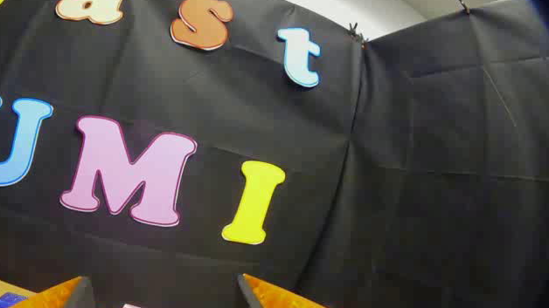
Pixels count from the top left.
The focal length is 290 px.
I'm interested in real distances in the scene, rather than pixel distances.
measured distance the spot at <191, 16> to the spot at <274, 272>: 100.6 centimeters
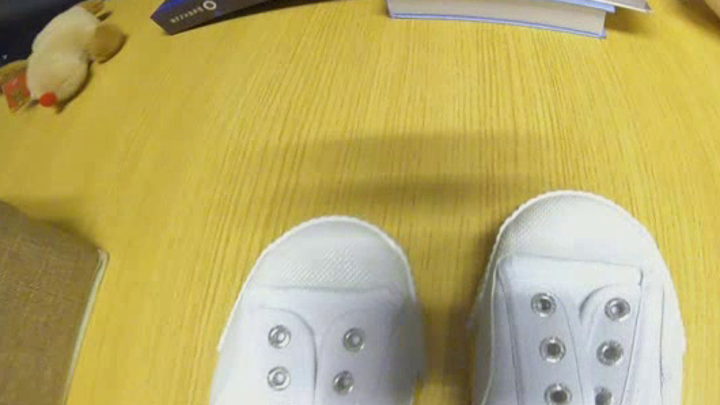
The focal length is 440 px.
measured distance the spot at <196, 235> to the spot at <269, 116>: 10.5 centimeters
